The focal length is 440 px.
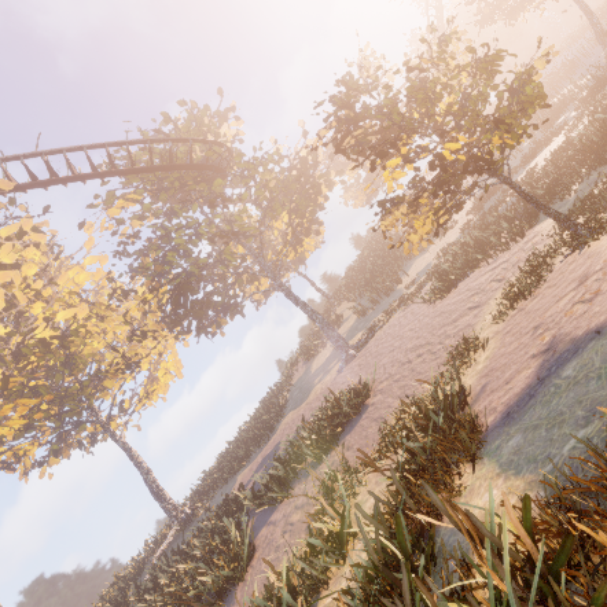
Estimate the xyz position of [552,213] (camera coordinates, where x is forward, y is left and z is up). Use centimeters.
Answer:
(1031, -623, 226)

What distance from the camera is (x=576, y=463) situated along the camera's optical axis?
4238mm

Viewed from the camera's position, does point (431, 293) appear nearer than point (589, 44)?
Yes

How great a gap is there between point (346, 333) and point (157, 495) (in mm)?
16503

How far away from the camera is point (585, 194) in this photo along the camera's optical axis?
475 inches

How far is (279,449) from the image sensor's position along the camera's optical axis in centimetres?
2393

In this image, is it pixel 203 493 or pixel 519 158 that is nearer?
pixel 519 158

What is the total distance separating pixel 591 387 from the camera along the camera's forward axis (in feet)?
16.4

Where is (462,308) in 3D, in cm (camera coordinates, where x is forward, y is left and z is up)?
(1505, -559, -12)

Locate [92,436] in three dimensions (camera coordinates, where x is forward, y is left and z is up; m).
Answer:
(35.92, 15.77, -9.80)

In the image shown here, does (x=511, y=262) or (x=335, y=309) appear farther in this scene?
(x=335, y=309)

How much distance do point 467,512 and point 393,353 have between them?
49.3 feet

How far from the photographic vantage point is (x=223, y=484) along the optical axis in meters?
29.2

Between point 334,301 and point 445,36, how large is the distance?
34.9 metres

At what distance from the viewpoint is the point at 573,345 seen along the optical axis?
21.0 ft

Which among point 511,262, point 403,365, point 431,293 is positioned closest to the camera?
point 511,262

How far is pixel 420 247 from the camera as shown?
32650mm

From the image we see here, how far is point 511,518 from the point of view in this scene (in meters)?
3.36

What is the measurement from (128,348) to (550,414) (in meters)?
29.7

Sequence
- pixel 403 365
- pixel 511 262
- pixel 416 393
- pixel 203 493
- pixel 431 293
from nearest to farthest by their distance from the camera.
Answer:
pixel 416 393, pixel 511 262, pixel 403 365, pixel 431 293, pixel 203 493

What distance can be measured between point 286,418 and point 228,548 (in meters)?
14.8

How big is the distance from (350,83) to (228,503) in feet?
60.8

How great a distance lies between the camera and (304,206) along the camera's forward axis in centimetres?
2715
